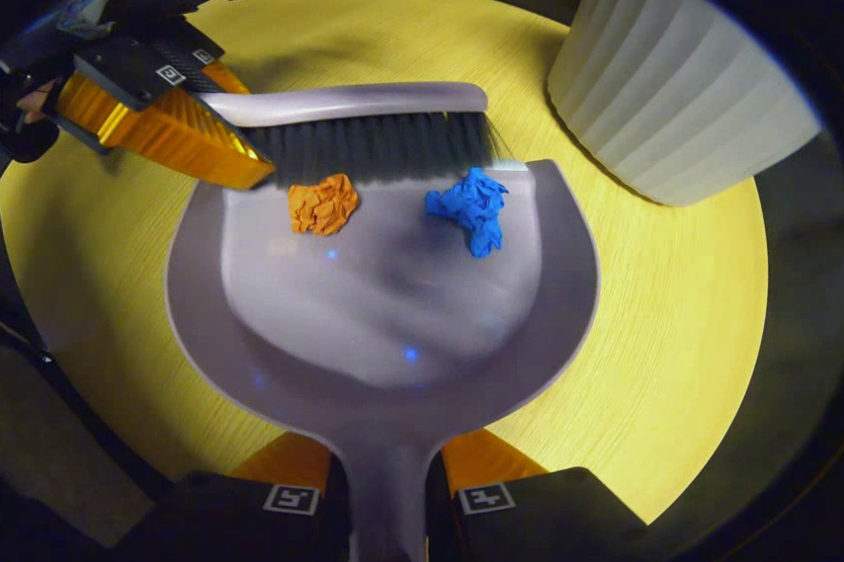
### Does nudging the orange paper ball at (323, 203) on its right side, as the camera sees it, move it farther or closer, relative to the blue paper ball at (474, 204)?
farther

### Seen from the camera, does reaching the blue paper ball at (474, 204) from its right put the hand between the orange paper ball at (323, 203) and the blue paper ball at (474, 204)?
no

